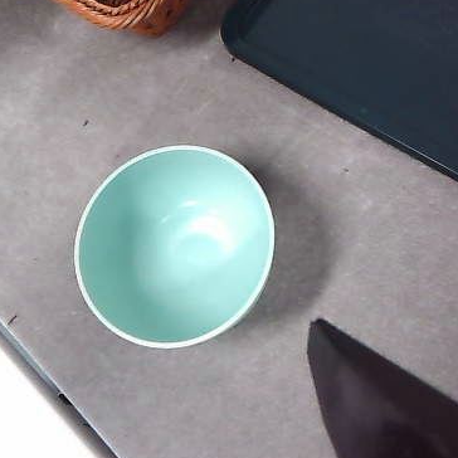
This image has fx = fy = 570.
Prompt: To get my fingers lined up with the dark tray at (414, 42), which way and how far do I move sideways, in inches?
Response: Right: 6.6 inches.

Prompt: I need the approach-axis distance from the fingertips to the dark tray at (414, 42). Answer in inches.
Response: 10.6 inches.

